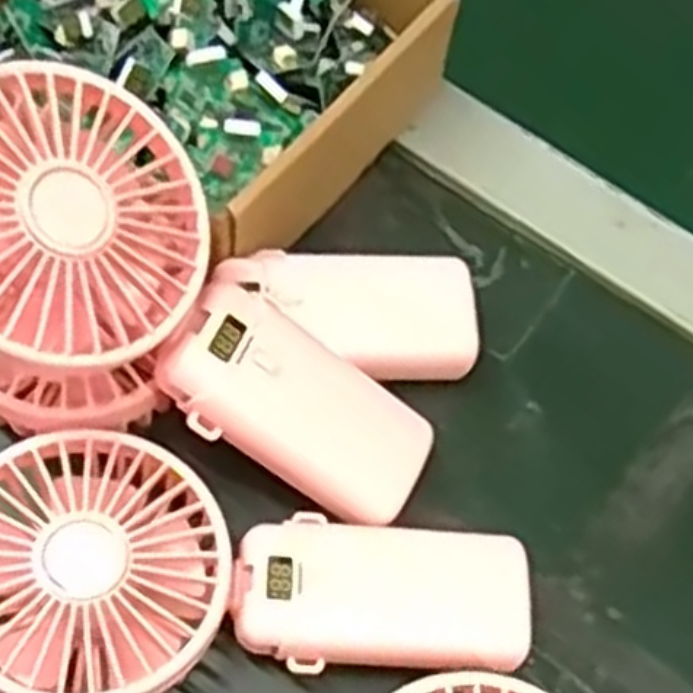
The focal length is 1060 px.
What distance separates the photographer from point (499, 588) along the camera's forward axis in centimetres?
34.0

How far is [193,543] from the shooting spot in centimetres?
32.9

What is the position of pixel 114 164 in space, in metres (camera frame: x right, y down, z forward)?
(-0.069, -0.053, 0.326)

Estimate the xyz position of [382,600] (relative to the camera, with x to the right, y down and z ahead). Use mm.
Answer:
(12, 81, 333)

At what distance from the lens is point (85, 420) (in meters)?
0.345

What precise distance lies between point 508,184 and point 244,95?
0.374 ft

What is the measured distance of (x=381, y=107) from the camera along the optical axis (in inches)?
16.67

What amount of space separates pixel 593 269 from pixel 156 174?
187 mm

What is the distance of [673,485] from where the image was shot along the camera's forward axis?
392mm

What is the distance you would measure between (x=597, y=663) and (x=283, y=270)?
176mm

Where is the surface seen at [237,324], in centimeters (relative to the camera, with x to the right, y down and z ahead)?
(-3.5, -0.6, 34.0)

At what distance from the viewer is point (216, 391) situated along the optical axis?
335 mm

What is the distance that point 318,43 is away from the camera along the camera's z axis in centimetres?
42.0

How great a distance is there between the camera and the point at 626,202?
452mm

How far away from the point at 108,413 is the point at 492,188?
0.189m

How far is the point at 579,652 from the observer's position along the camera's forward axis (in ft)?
1.176

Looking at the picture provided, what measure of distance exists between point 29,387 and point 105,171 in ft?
0.249
